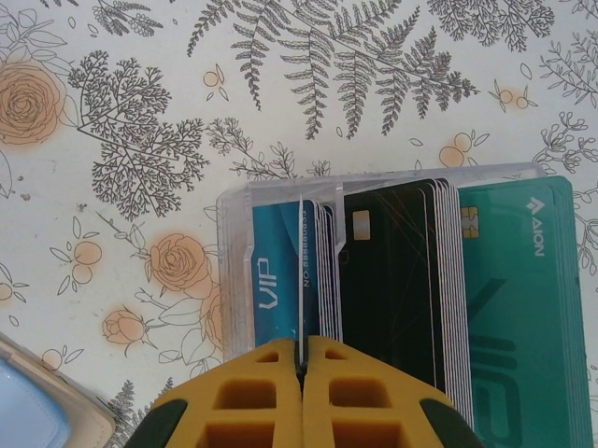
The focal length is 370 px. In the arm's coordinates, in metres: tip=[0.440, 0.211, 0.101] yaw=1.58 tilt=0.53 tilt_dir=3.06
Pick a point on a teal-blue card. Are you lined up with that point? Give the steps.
Teal-blue card: pixel (521, 280)
Going straight down, the gripper lands at: (296, 325)
Offset right in the picture ≈ 0.071 m
Offset up in the picture ≈ 0.017 m
Picture right, in the arm's axes = (cos(yaw), sin(yaw)) = (cos(1.58), sin(1.58)) = (-0.009, 1.000)
Picture up, in the arm's axes = (-sin(yaw), cos(yaw)) = (-1.000, -0.009)
Move = offset right · picture right + offset up · picture up = 0.071 · (-0.009, 1.000) + 0.017 · (-1.000, -0.009) = (-0.018, 0.071) m
Goal = tip + move = (0.440, 0.211) + (-0.018, 0.071) = (0.422, 0.282) m
Distance to move = √((-0.018)² + 0.071²) = 0.073 m
Lined up (within 0.02 m)? 0.073 ≥ 0.02, so no
